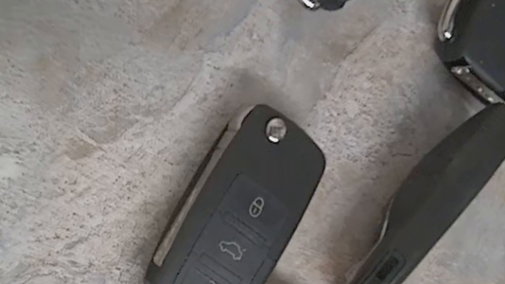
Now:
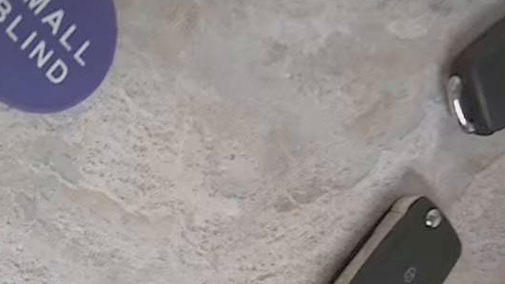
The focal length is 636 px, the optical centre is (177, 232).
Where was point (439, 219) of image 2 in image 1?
[284, 130]
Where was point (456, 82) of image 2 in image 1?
out of view
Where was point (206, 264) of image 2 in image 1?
out of view
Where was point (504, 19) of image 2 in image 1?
out of view
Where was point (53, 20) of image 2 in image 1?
out of view
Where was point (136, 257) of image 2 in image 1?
out of view
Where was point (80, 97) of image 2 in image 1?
out of view
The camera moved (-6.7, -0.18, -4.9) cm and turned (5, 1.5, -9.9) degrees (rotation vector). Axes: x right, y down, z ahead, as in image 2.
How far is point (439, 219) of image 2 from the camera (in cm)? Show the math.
In image 1: (284, 130)
Lens distortion: small, but non-square pixels can throw off triangulation
Depth ≈ 23.2 cm
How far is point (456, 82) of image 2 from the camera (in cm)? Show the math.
In image 1: out of view, so can't triangulate
Depth ≈ 23.3 cm
